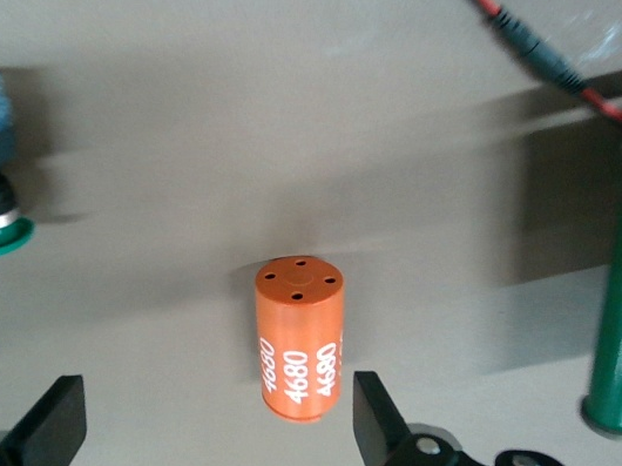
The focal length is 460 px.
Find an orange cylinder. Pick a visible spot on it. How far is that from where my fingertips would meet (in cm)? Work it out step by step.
Where the fingertips would meet: at (221, 383), depth: about 16.4 cm
Orange cylinder: at (299, 289), depth: about 22.7 cm
Ahead = object depth - fingertip depth = 22.7 - 16.4 = 6.3 cm
Right of the fingertips: about 3.5 cm
Down from the fingertips: about -2.4 cm
Distance = sqrt(ahead^2 + right^2 + down^2) = sqrt(6.3^2 + 3.5^2 + (-2.4)^2) = 7.6 cm
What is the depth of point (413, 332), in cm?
28.2
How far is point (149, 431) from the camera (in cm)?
30.1
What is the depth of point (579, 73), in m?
0.217
